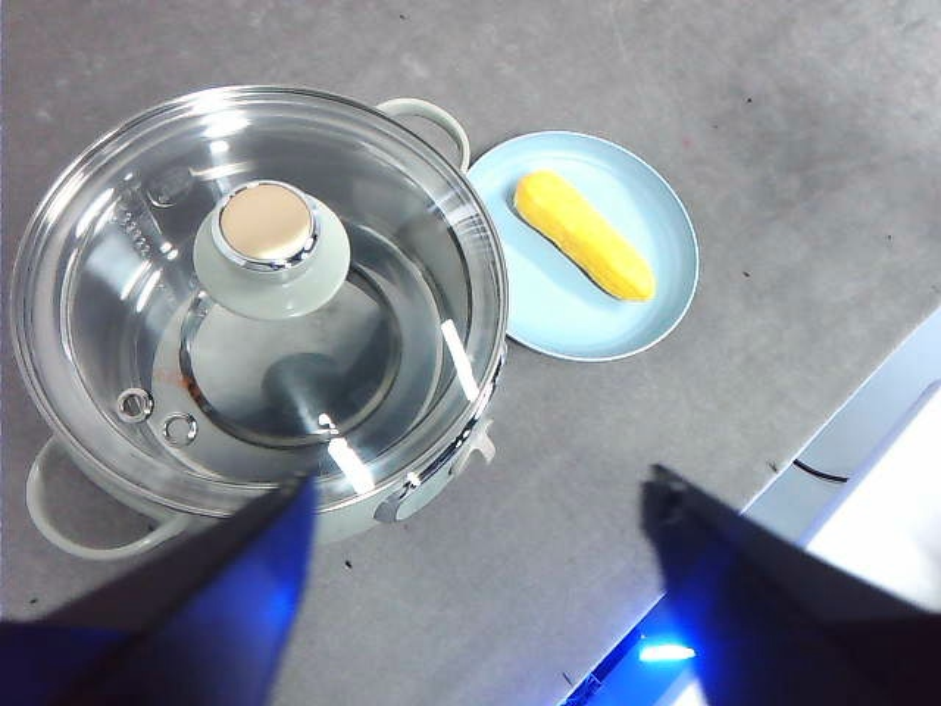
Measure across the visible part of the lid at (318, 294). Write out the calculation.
Physical size ≈ 24.3 cm
Edge pixels: (14, 314), (504, 282)
Size in the image = √((504 − 14)² + (314 − 282)²) = 491 px
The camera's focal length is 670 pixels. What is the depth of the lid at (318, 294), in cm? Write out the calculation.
Depth = focal length × physical size ÷ size in the image = 670 × 24.3 ÷ 491 = 33.2 cm
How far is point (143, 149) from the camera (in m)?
0.36
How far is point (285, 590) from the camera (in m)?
0.09
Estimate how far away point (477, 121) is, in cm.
56.9
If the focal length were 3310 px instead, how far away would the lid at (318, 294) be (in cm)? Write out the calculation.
Depth = focal length × physical size ÷ size in the image = 3310 × 24.3 ÷ 491 = 163.8 cm
